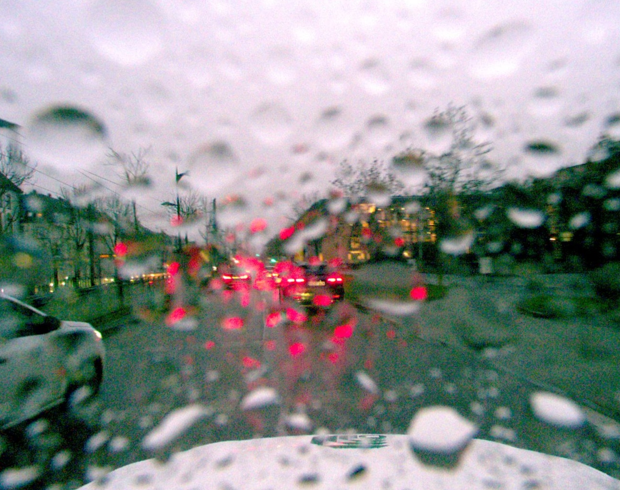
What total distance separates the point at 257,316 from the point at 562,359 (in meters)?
8.96

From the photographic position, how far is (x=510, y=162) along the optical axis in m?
17.8

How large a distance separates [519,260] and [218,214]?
1000 inches

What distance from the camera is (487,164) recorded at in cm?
1873

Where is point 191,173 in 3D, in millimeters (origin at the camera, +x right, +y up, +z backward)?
(-5961, 3596, -24437)

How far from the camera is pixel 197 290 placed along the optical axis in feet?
90.8

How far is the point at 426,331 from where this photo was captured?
9731mm

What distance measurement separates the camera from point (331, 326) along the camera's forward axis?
44.3ft

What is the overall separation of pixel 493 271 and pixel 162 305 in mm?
19472

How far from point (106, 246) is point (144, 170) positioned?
38.3 meters

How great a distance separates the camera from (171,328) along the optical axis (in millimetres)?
12331

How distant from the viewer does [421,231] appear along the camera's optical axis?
47699 millimetres

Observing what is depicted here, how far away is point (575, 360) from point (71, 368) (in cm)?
641

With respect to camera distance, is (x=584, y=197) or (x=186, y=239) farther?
(x=186, y=239)

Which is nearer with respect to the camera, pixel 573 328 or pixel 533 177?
pixel 573 328

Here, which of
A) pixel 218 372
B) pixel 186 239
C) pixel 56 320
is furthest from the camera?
pixel 186 239

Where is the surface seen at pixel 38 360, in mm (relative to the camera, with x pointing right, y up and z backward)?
(-2458, -1046, -4408)

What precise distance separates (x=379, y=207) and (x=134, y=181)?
61.0 ft

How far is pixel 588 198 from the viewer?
70.9 feet

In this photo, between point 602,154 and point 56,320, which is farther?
point 602,154

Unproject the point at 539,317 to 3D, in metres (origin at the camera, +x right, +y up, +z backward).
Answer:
(5.33, -1.67, -10.35)

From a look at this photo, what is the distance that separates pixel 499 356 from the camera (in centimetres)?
707

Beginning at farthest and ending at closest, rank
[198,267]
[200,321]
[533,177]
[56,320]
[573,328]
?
[198,267]
[533,177]
[200,321]
[573,328]
[56,320]
